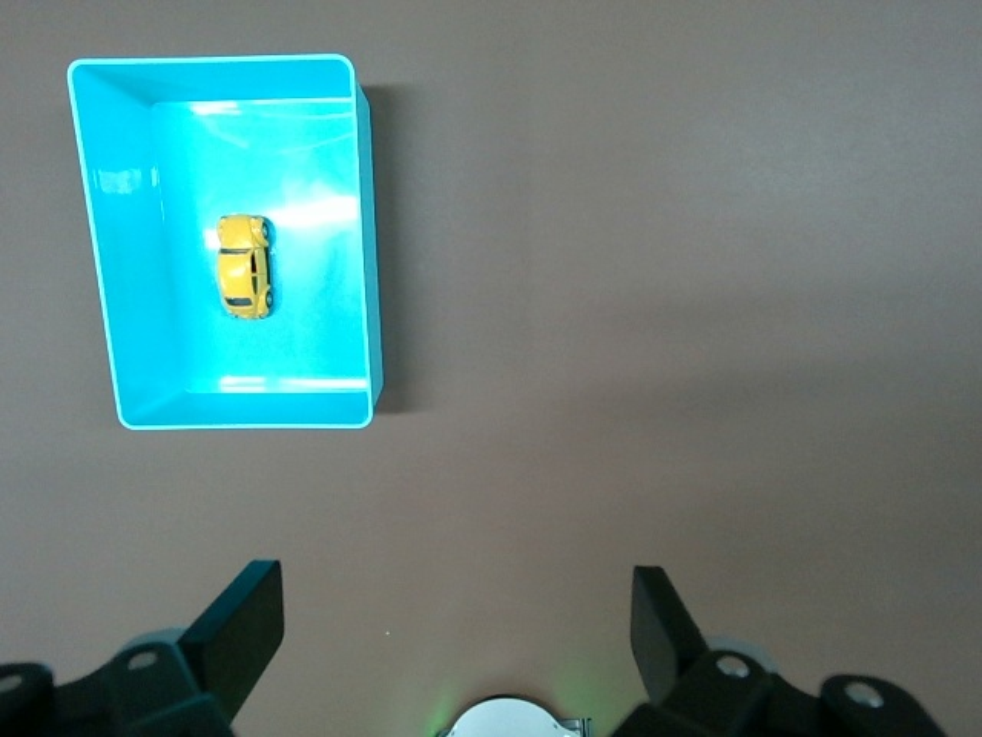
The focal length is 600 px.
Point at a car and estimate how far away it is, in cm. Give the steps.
Position in the image: (243, 234)
Edges: (245, 215), (245, 318)
Size in the image = 318 - 215 = 103 px
Physical size ≈ 10.2 cm
Distance = focal length * physical size / size in the image = 600 * 10.2 / 103 = 59.4 cm
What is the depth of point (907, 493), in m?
0.665
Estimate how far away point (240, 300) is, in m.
0.595
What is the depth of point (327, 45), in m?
0.574
